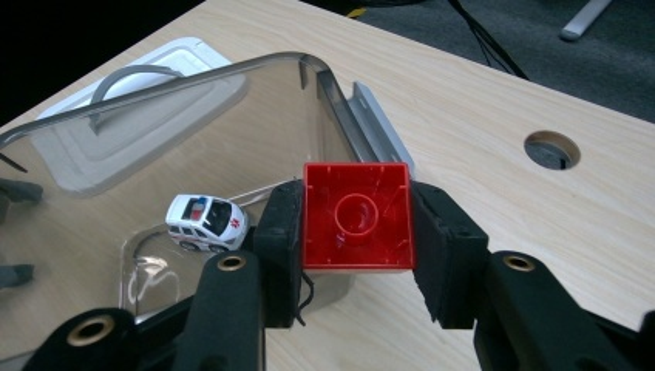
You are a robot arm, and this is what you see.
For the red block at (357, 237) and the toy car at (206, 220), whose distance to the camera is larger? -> The toy car, by depth.
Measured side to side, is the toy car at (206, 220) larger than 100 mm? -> no
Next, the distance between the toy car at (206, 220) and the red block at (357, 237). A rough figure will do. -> My estimate is 21 cm.
